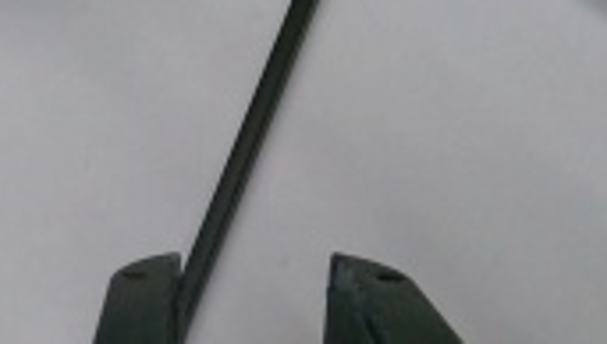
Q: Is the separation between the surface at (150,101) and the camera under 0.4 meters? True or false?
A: True
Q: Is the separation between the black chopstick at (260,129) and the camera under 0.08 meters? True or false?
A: False
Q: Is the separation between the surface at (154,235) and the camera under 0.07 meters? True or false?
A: False
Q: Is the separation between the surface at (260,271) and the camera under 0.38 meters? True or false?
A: True
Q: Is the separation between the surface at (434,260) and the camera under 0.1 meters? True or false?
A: False
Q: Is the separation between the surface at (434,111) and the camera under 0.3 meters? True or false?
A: True
